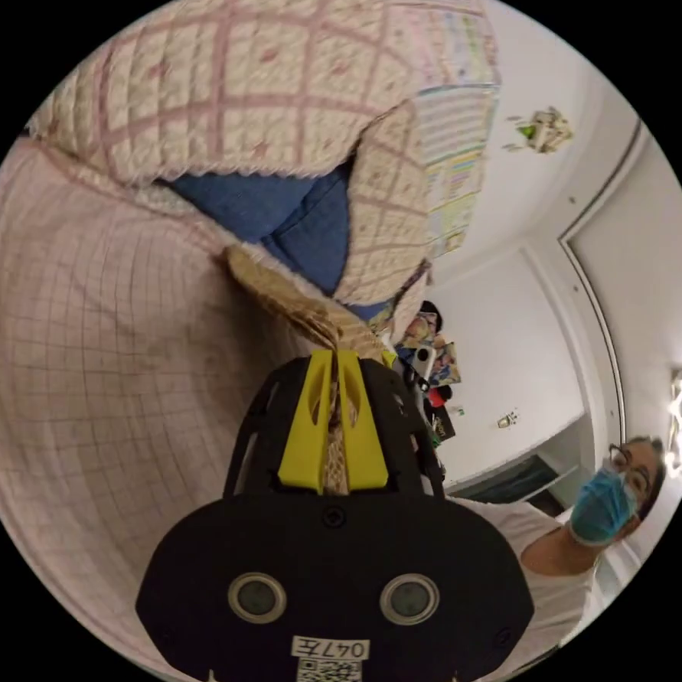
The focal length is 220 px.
Depth reading at the surface at (383, 324)? Seen from the camera, the surface at (383, 324) lies at a depth of 200.3 cm.
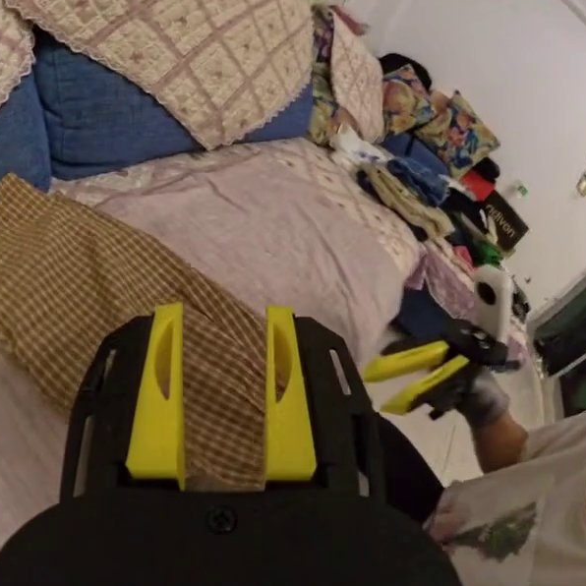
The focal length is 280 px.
Depth reading at the surface at (111, 255)? Seen from the camera, the surface at (111, 255) lies at a depth of 44.9 cm.
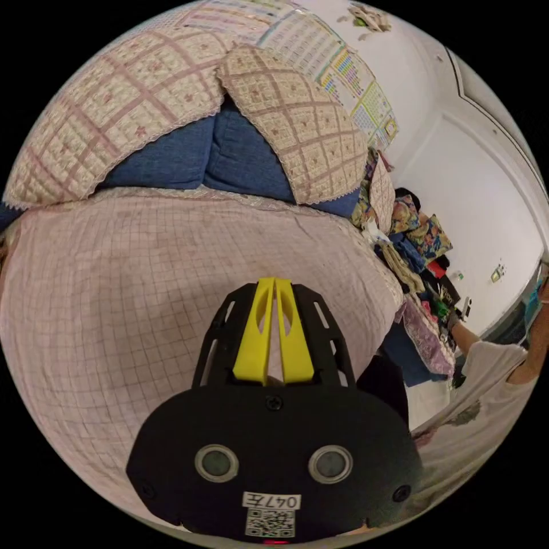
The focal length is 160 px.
Depth reading at the surface at (417, 309)? Seen from the camera, the surface at (417, 309) lies at a depth of 112.1 cm.
